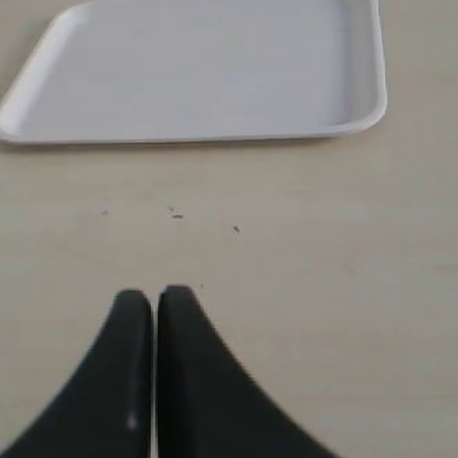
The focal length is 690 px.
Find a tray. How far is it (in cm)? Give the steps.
Pixel: (284, 60)
Opposite edges: (14, 81), (383, 55)
Size in pixels = √((383 - 14)² + (81 - 55)²) = 370 px
True size ≈ 26.3 cm
Distance = focal length × true size / size in pixels = 690 × 26.3 / 370 = 49.0 cm
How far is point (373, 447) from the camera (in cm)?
26.4
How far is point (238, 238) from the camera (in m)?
0.362
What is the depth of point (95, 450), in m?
0.070
